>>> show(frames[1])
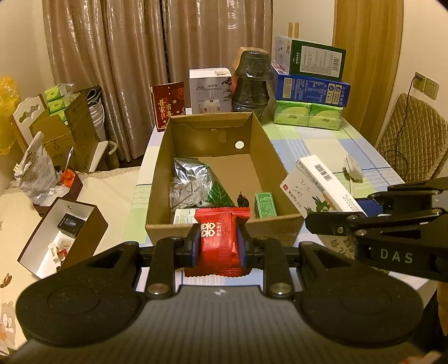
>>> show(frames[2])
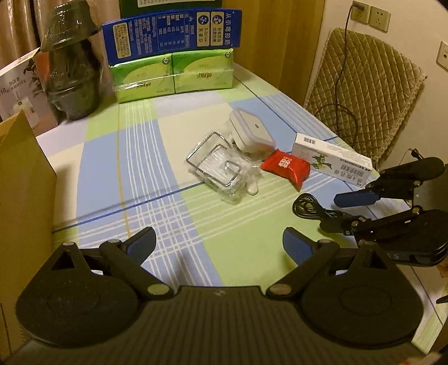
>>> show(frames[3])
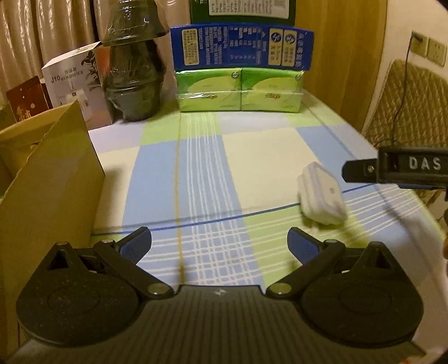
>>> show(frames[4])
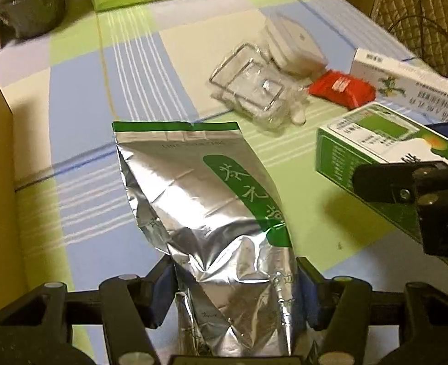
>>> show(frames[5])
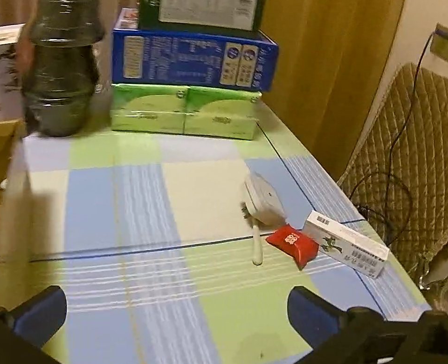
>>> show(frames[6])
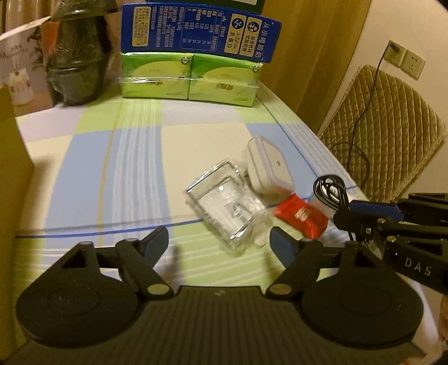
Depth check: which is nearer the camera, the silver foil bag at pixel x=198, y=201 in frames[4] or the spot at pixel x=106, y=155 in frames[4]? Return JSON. {"value": "silver foil bag at pixel x=198, y=201 in frames[4]"}
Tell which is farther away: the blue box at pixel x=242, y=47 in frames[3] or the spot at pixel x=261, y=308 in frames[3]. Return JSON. {"value": "blue box at pixel x=242, y=47 in frames[3]"}
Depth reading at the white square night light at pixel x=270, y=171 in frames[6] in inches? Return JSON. {"value_in": 8.3}
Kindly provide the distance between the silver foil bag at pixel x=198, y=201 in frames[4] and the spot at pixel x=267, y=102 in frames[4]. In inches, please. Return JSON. {"value_in": 7.3}
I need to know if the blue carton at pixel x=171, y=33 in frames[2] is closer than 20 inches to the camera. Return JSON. {"value": true}
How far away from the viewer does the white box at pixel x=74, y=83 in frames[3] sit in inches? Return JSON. {"value_in": 12.6}
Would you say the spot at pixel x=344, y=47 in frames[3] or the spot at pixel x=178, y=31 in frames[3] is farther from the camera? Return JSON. {"value": "spot at pixel x=344, y=47 in frames[3]"}
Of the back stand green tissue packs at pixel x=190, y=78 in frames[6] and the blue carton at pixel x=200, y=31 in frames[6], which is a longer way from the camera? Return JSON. {"value": "back stand green tissue packs"}
